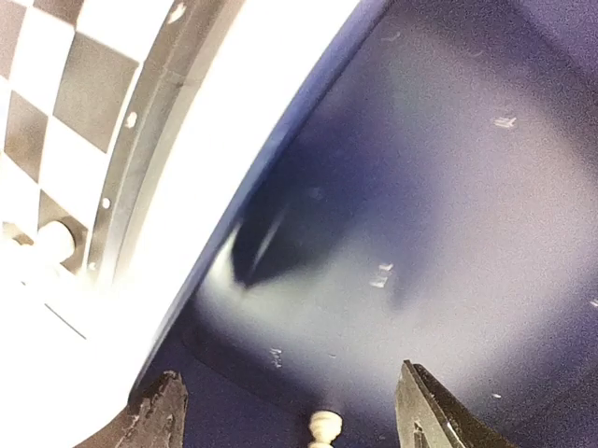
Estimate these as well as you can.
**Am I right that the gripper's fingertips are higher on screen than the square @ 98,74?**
No

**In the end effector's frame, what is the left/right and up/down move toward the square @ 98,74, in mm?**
Left by 59 mm, up by 94 mm

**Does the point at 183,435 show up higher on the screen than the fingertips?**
No

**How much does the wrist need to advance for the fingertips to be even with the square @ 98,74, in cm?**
3.2 cm

